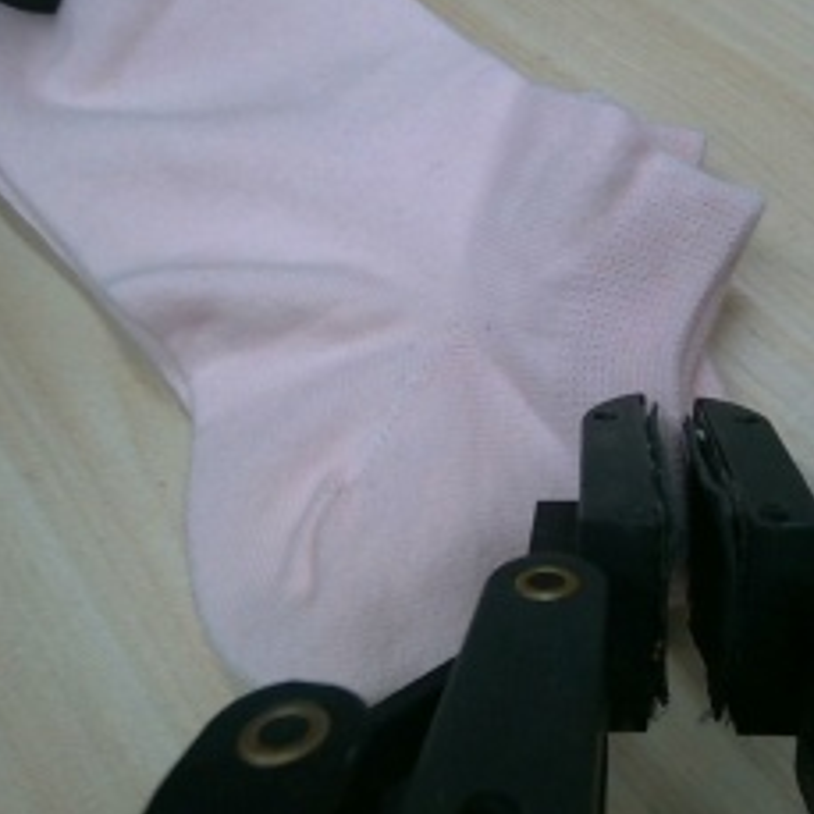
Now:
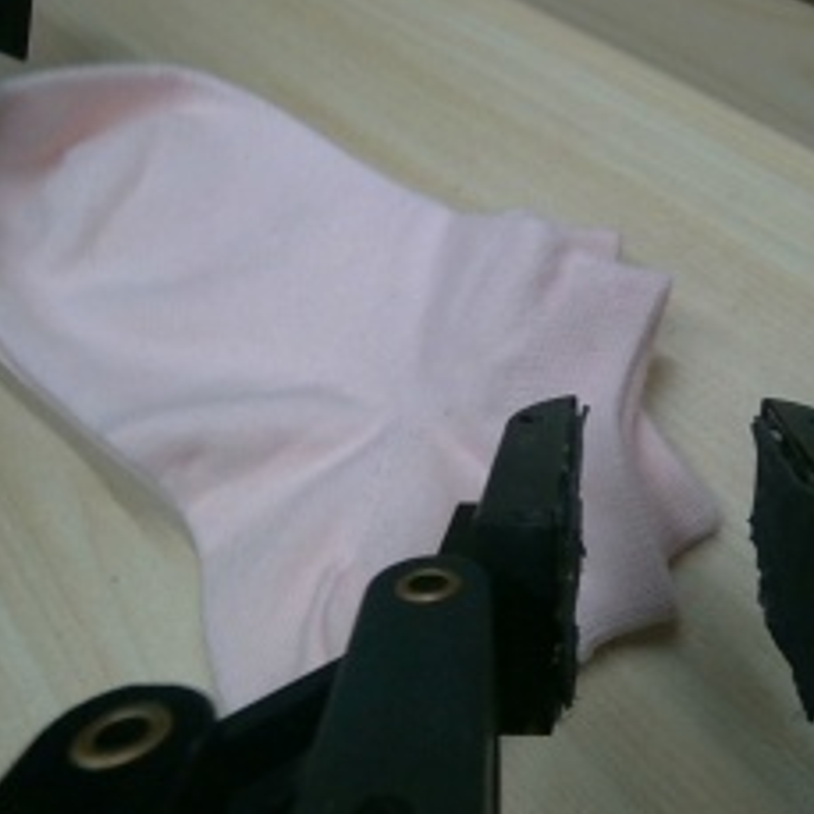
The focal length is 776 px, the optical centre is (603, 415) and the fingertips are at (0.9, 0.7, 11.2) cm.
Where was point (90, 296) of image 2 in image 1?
[108, 126]
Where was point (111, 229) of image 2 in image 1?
[138, 53]
